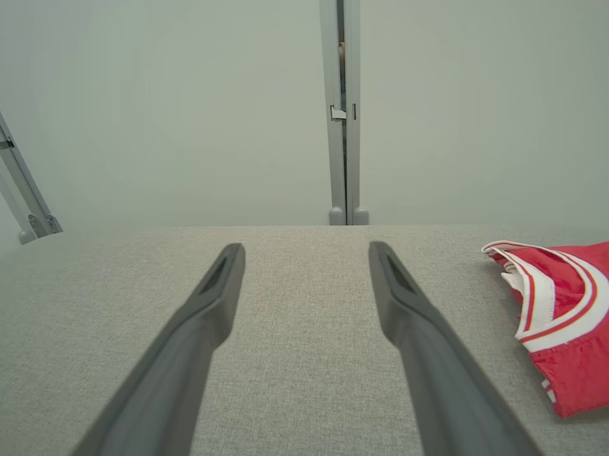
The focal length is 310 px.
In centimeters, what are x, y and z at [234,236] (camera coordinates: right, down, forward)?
(-11.1, 1.4, 49.9)

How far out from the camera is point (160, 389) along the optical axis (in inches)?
2.39

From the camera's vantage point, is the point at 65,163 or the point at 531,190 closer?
the point at 531,190

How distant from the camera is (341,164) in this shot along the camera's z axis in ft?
2.583

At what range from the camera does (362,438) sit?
22.0 cm

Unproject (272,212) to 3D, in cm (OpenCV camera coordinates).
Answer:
(-8.9, -4.3, 88.2)

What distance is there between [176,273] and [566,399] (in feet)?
1.317

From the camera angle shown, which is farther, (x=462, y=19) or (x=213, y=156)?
(x=213, y=156)

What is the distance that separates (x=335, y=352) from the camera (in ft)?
0.922

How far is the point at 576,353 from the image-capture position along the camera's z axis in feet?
0.730

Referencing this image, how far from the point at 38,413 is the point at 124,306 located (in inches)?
5.04

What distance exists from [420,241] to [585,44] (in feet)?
1.770

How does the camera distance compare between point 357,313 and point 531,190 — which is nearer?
point 357,313

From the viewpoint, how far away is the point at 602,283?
0.841 ft

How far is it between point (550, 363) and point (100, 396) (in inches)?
14.23

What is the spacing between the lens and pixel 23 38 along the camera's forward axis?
725 mm

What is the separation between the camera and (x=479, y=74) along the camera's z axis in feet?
2.094

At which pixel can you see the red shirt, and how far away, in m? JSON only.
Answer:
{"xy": [606, 316], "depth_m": 0.231}
